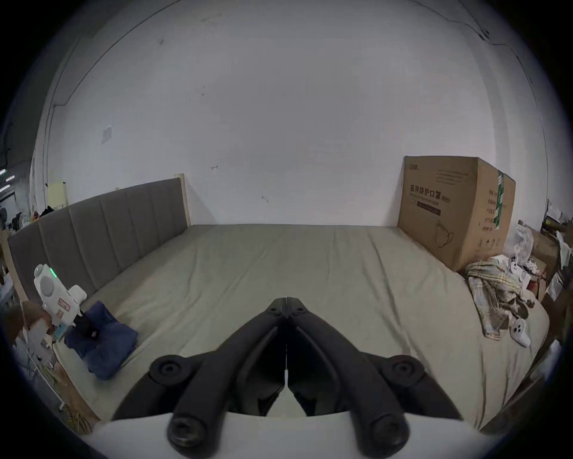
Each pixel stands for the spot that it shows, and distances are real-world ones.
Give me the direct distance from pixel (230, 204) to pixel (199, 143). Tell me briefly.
Roughly 471 mm in a straight line.
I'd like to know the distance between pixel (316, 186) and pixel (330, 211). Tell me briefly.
184 mm
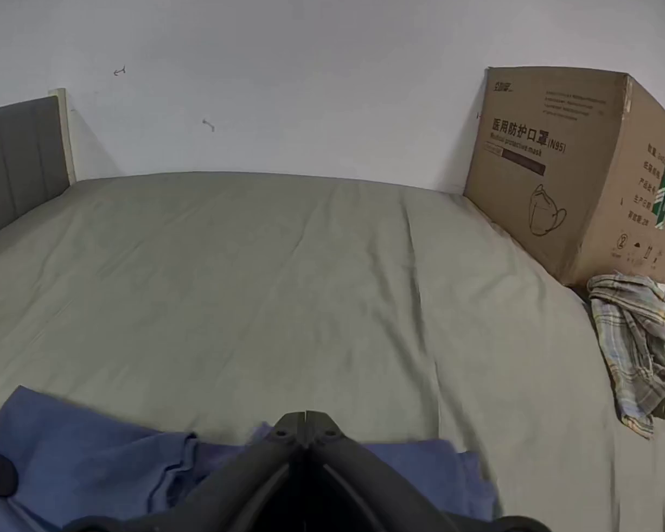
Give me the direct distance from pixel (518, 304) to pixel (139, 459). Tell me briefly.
Roughly 561 mm in a straight line.
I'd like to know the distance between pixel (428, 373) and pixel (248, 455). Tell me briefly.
286 mm
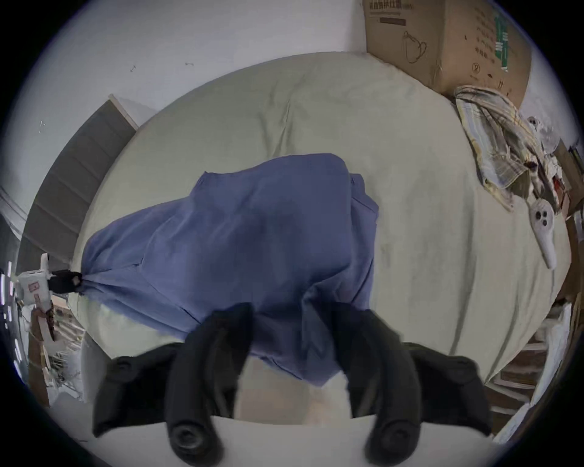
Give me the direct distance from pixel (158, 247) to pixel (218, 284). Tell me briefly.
Roughly 136 mm in a straight line.
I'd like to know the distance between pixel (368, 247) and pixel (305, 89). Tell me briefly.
356 mm
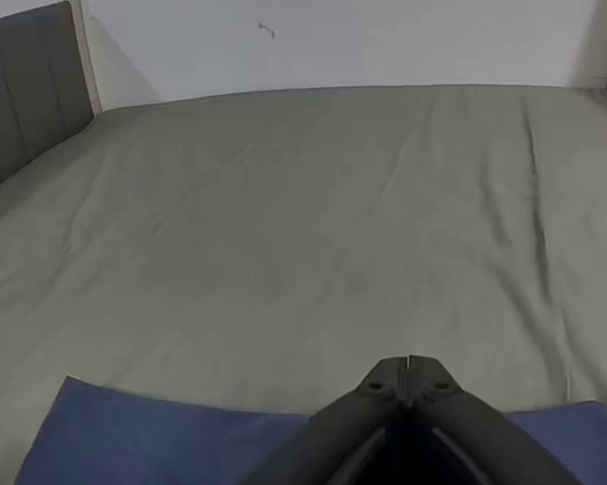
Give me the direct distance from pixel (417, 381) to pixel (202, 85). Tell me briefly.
Roughly 1159 mm in a straight line.
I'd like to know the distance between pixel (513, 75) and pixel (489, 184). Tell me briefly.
598 mm
